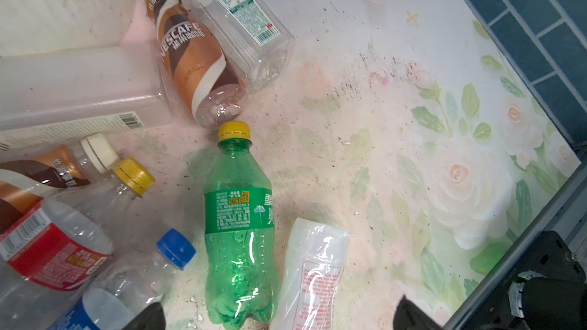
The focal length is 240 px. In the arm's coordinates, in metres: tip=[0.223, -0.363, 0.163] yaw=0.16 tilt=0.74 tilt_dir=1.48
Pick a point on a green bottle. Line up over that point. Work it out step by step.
Green bottle: at (238, 235)
Spot straight below the gripper: (247, 276)
Gap right in the image ≈ -0.009 m
Gap up in the image ≈ 0.028 m
Image right, in the arm's axes = (cos(yaw), sin(yaw)) = (cos(0.16), sin(0.16)) = (0.987, 0.159)
Image up, in the arm's axes = (-sin(yaw), cos(yaw)) = (-0.159, 0.987)
Move = gap right * image right + gap up * image up = -0.009 * (0.987, 0.159) + 0.028 * (-0.159, 0.987) = (-0.013, 0.026) m
New position = tip + move = (0.223, -0.363) + (-0.013, 0.026) = (0.210, -0.337) m
Distance to move = sqrt((-0.013)^2 + 0.026^2) = 0.029 m
Lined up already (within 0.02 m)? 0.029 >= 0.02, so no
